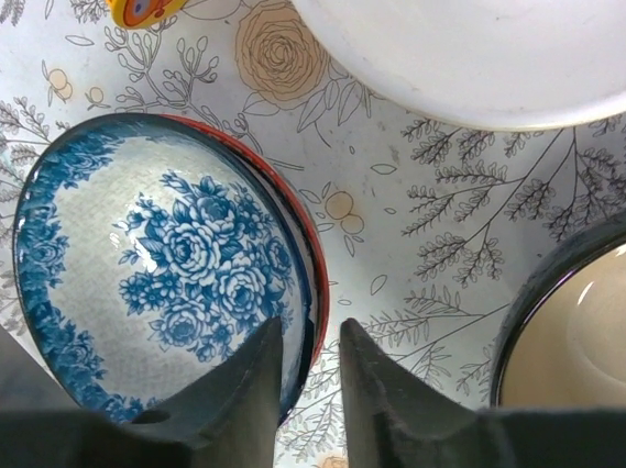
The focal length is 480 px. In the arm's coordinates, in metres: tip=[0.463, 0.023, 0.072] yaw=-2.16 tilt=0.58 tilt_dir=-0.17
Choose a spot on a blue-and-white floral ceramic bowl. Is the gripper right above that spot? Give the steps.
Blue-and-white floral ceramic bowl: pixel (161, 257)
Spot straight below the gripper: (310, 326)
Error right in the picture: about -0.062 m
Error up in the picture: about 0.012 m
Picture right, in the arm's axes = (cos(yaw), sin(yaw)) = (cos(-2.16), sin(-2.16)) = (-0.556, -0.831)
Picture up, in the arm's axes = (-sin(yaw), cos(yaw)) = (0.831, -0.556)
Move = error right * picture right + error up * picture up = -0.062 * (-0.556, -0.831) + 0.012 * (0.831, -0.556) = (0.044, 0.045) m
Target = tip + move = (0.463, 0.023) + (0.044, 0.045) = (0.507, 0.068) m
Distance to move = sqrt(0.044^2 + 0.045^2) = 0.063 m
Lined up (within 0.02 m)? 0.063 >= 0.02, so no
